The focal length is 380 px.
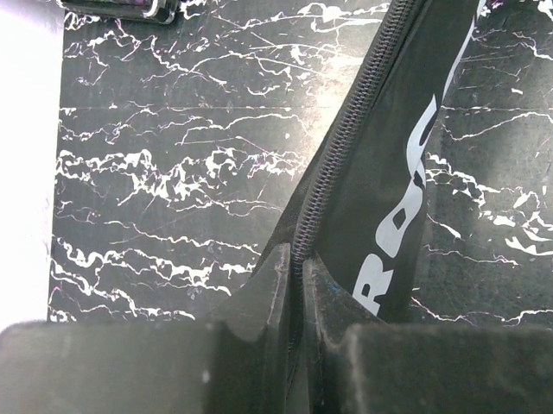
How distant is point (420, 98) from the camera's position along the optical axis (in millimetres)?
171

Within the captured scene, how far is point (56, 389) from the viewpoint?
0.032 m

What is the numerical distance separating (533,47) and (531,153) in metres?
0.079

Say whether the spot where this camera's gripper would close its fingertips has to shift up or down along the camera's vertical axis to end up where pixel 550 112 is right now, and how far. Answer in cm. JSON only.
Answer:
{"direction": "up", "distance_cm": 8.9}

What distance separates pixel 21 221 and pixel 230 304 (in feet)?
1.996

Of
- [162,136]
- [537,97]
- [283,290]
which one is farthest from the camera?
[162,136]

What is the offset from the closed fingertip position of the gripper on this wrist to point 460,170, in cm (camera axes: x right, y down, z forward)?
(14.1, -4.9, 14.3)

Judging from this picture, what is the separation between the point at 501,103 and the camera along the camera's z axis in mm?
277

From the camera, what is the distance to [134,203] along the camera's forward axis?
19.74 inches

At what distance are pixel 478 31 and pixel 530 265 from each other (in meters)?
0.187

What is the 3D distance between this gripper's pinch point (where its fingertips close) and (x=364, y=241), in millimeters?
36

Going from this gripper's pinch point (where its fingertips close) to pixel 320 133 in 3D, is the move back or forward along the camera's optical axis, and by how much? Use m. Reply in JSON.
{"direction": "forward", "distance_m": 0.209}

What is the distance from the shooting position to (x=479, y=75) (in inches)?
11.22

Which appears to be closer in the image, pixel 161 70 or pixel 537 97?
pixel 537 97

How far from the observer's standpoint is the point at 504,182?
27.6 centimetres

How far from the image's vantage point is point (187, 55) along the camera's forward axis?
1.475 feet

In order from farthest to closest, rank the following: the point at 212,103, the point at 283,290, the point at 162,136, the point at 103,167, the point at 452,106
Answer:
1. the point at 103,167
2. the point at 162,136
3. the point at 212,103
4. the point at 452,106
5. the point at 283,290

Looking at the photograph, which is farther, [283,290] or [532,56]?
[532,56]

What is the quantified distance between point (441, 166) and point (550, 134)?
0.259ft

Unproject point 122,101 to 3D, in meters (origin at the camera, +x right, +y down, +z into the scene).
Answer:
(-0.204, -0.141, 0.513)

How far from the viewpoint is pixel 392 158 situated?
0.540ft

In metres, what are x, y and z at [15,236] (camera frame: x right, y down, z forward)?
(-0.383, 0.044, 0.571)

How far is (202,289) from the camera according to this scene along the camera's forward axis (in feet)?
1.440

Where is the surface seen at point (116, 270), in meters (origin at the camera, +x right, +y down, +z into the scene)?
(-0.217, 0.086, 0.521)

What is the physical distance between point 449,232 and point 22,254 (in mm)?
596

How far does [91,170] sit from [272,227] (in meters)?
0.314

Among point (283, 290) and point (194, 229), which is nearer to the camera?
point (283, 290)
